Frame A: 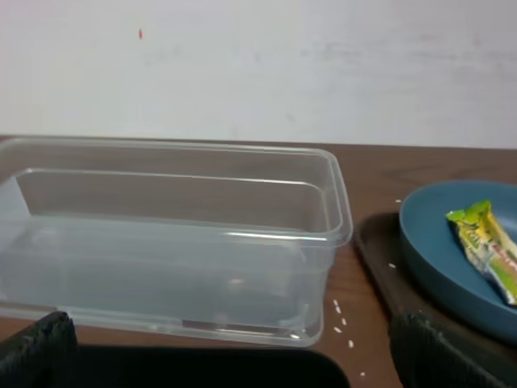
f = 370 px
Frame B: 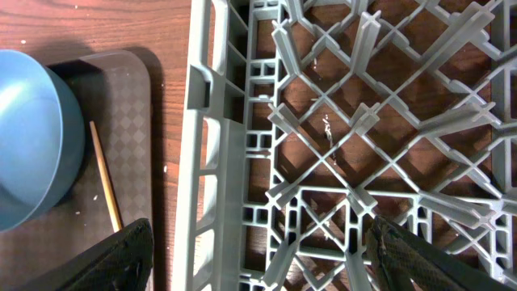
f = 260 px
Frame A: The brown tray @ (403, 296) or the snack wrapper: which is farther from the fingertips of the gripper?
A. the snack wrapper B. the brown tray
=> A.
